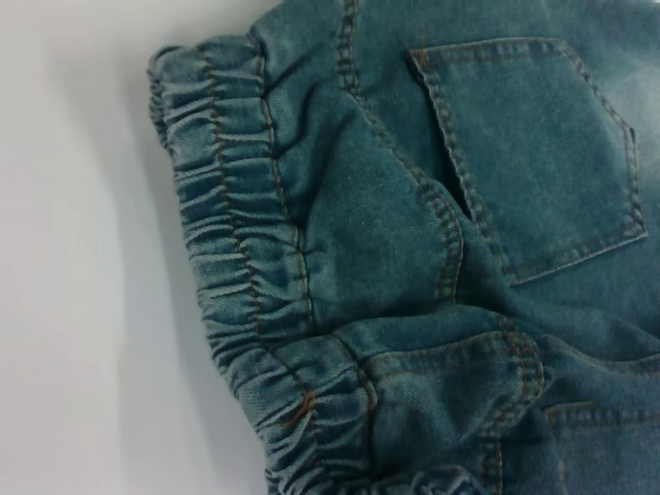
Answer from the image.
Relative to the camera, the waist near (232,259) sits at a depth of 22.7cm.
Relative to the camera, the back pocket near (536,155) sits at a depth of 31.6cm.
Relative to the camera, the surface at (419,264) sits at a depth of 24.7cm.
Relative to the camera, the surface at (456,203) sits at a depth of 26.5cm.
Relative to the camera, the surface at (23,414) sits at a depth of 19.1cm.
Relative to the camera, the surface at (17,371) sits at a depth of 19.3cm.
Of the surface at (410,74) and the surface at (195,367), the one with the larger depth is the surface at (410,74).
